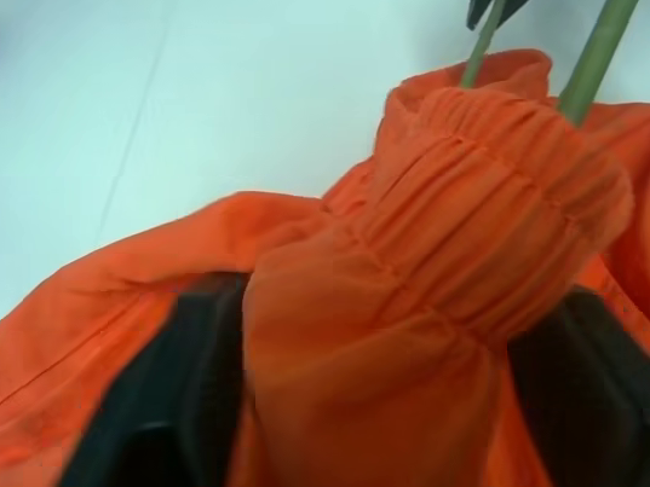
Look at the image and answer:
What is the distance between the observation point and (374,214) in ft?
0.229

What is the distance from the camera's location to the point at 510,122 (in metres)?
0.066

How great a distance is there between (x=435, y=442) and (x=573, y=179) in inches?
1.59

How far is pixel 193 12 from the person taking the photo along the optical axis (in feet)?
1.362

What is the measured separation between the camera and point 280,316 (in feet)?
0.222

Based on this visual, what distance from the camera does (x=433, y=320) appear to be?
0.211 feet

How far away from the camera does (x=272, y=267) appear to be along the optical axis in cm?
7.4

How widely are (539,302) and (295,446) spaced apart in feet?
0.127

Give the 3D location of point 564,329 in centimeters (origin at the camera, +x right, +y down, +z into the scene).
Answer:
(3.3, 1.2, 6.4)

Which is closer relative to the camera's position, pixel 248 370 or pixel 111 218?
pixel 248 370

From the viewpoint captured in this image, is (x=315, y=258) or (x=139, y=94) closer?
(x=315, y=258)

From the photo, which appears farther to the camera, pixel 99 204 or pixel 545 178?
pixel 99 204

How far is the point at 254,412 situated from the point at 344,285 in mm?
22

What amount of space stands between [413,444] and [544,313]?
2.6cm

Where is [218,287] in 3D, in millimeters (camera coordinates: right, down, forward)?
(-16, 7, 74)

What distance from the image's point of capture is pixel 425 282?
6.4 centimetres

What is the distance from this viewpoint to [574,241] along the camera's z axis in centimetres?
6.5

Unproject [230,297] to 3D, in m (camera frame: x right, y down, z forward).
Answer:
(-0.014, 0.008, 0.071)

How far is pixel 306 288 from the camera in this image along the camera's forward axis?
0.223ft
